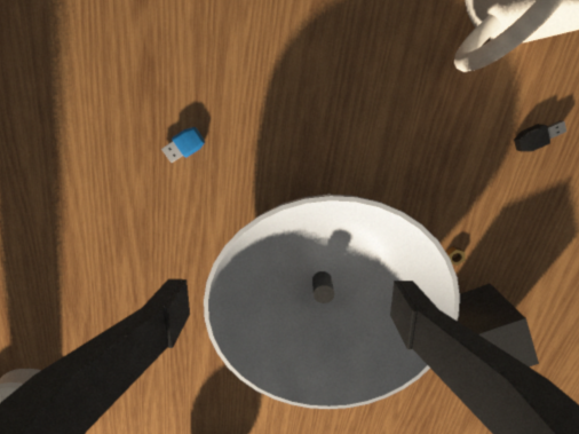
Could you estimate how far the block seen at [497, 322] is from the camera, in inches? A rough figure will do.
9 inches.

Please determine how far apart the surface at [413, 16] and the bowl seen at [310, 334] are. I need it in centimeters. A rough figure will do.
25 centimeters.

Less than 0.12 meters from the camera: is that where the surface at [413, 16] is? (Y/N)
N.

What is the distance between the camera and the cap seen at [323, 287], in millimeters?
250 millimeters.

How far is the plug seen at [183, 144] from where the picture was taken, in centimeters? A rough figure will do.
23 centimeters.

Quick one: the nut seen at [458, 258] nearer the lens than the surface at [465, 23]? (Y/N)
N.

